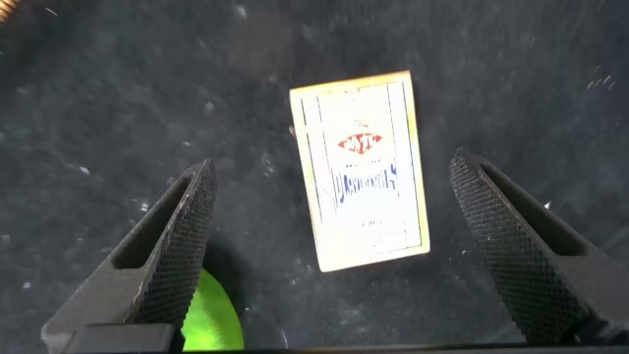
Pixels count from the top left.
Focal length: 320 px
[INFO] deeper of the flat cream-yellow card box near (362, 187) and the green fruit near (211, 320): The flat cream-yellow card box
